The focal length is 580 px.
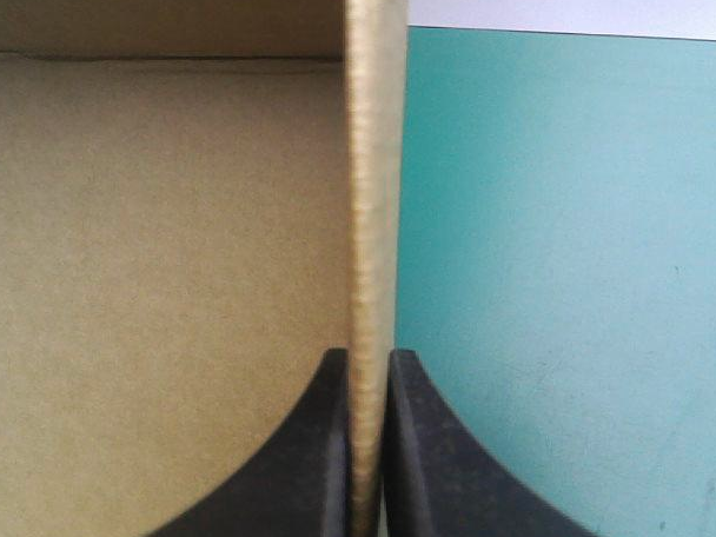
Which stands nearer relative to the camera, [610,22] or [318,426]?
[318,426]

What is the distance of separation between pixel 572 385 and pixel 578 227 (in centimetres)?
12.5

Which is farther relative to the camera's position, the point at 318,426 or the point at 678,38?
the point at 678,38

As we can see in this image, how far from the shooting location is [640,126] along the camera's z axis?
1.556ft

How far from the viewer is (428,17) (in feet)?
2.006

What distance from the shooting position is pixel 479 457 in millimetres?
82

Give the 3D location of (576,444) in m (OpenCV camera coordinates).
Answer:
(0.144, 0.116, 0.393)

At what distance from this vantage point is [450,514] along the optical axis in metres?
0.067

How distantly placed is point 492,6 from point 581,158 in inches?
8.46

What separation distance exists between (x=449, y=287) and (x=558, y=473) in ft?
0.505

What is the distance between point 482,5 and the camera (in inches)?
23.37

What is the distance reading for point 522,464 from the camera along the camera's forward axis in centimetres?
39.8

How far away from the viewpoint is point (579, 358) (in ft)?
1.358

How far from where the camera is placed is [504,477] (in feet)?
0.254

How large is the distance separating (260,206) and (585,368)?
29.7 centimetres

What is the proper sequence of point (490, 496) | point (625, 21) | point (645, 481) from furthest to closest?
point (625, 21) > point (645, 481) > point (490, 496)

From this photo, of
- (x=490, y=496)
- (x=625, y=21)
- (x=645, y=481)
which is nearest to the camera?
(x=490, y=496)

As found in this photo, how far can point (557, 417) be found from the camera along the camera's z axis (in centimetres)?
40.3

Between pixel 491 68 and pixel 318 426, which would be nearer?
pixel 318 426

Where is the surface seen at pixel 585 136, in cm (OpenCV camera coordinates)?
(19.2, -11.2, 48.6)

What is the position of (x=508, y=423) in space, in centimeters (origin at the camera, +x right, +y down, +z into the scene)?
(10.4, 10.7, 41.2)

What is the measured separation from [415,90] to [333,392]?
50.9 cm

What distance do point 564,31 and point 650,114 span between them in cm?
12.7
